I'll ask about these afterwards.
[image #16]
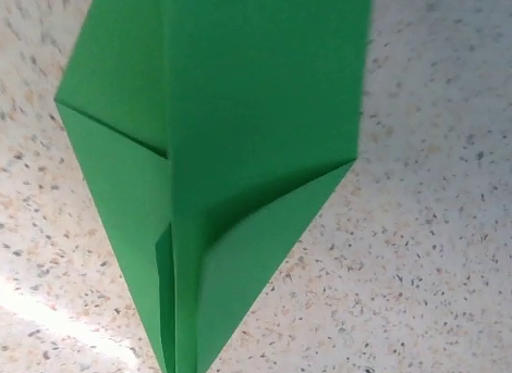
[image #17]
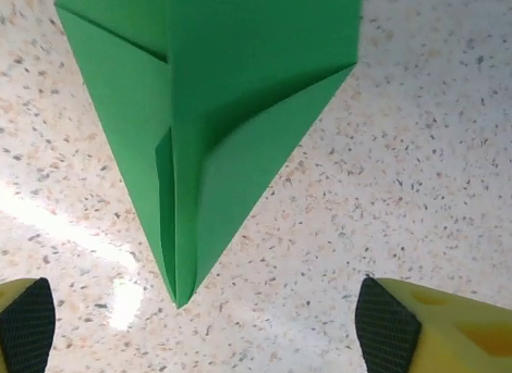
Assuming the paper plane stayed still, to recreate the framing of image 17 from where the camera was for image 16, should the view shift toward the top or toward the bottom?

toward the bottom

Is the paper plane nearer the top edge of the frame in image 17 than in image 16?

yes

